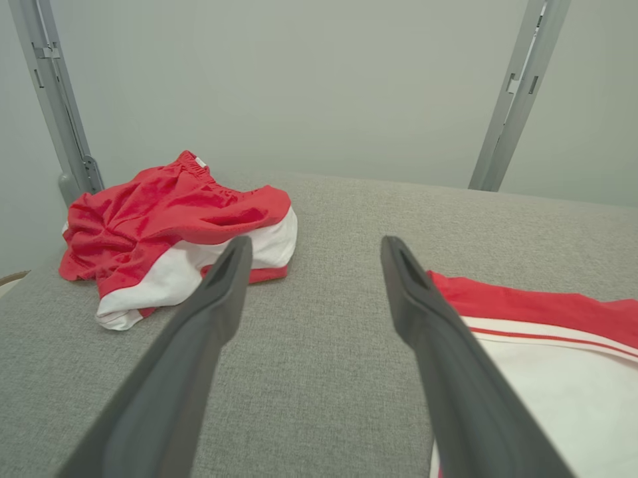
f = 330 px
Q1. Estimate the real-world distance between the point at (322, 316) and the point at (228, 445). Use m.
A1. 0.105 metres

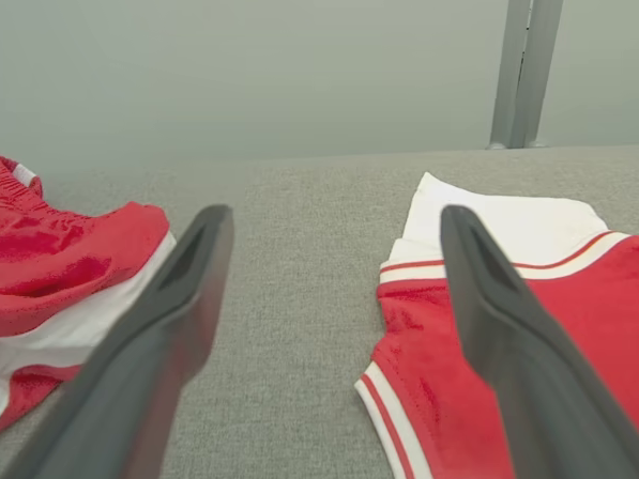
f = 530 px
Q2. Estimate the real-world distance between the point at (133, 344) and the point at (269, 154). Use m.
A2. 0.725 metres

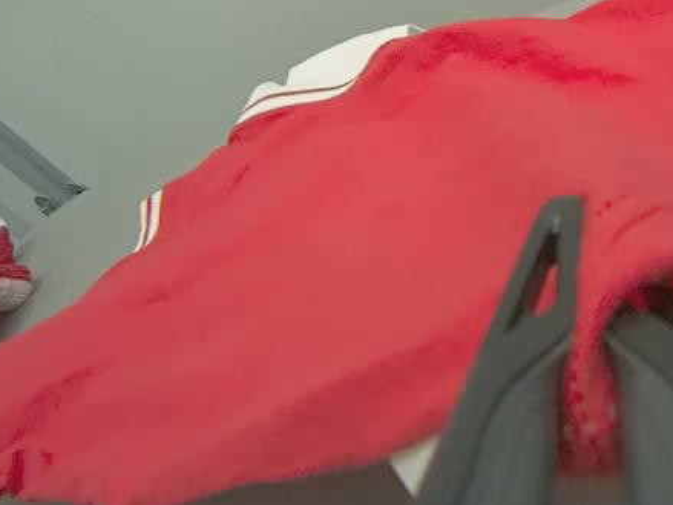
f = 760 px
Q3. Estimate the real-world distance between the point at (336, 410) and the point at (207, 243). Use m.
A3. 0.139 metres

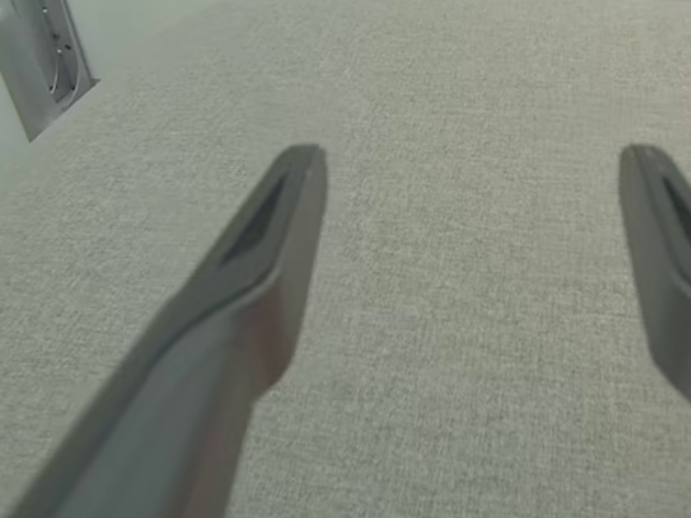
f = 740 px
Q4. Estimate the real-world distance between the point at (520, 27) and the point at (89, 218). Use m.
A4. 0.258 metres

